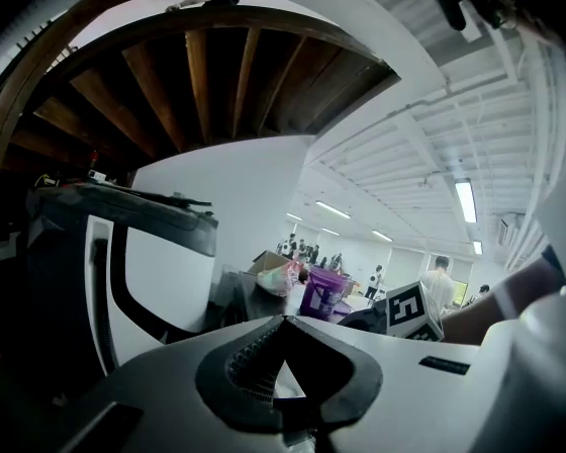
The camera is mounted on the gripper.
Of the surface at 198,252 and the surface at 238,185, the one farther from the camera is the surface at 238,185.
The camera's distance to the surface at 365,128 comes out to 132 centimetres.
Measured from the camera, the farther of the surface at 403,270 and the surface at 266,222 is the surface at 403,270.
distance from the surface at 329,301 to the surface at 238,185 is roughly 149 centimetres
A straight line from the surface at 290,200 to the surface at 198,252 would be 158 centimetres long.
The distance of the surface at 266,222 from the surface at 403,270 is about 546 centimetres.
